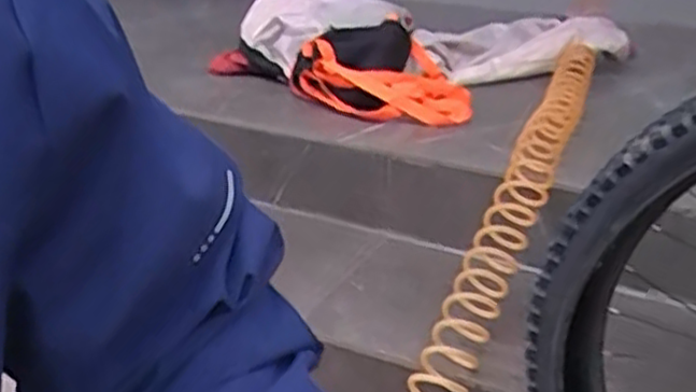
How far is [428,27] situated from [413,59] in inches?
6.04

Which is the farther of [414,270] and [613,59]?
[613,59]

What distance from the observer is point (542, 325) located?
80.2 centimetres

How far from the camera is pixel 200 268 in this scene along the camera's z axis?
35.4 cm

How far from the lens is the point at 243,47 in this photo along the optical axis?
1.66m

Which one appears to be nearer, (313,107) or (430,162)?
(430,162)

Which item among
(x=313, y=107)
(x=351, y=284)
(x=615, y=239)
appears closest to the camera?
(x=615, y=239)

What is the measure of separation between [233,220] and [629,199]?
0.47 m

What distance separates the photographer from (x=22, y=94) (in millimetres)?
227

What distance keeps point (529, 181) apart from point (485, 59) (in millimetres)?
531

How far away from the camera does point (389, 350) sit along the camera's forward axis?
3.339 feet

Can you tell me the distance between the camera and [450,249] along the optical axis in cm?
123.7

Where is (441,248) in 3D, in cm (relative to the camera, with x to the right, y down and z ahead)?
(14.8, 8.2, 124.2)

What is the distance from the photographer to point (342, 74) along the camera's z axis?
1.44 m

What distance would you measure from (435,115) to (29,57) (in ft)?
3.73

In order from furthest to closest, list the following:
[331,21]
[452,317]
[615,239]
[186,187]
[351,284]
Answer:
[331,21] > [351,284] > [452,317] > [615,239] > [186,187]

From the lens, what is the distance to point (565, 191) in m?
1.10

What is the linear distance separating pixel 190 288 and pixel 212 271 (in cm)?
1.3

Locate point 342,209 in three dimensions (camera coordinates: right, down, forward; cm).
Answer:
(-0.9, 2.2, 130.4)

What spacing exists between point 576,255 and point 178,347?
1.649ft

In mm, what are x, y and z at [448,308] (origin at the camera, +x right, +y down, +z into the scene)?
(128, 144, 1009)

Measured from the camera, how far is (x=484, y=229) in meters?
1.08

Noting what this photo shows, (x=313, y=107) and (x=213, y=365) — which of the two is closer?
(x=213, y=365)
